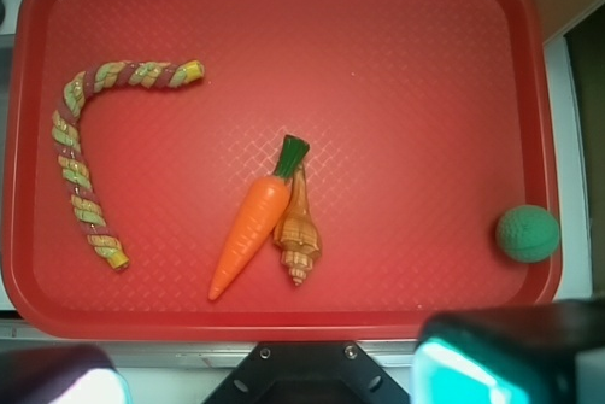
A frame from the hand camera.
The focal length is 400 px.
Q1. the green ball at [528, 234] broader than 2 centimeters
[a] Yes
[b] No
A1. [a]

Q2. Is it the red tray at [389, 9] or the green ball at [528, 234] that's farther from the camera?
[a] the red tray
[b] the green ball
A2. [a]

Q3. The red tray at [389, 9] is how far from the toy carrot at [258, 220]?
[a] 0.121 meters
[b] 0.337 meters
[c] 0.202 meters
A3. [c]

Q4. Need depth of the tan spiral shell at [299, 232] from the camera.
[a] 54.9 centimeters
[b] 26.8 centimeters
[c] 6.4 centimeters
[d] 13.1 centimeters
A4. [b]

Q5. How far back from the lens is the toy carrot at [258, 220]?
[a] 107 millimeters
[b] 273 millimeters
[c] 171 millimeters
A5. [b]

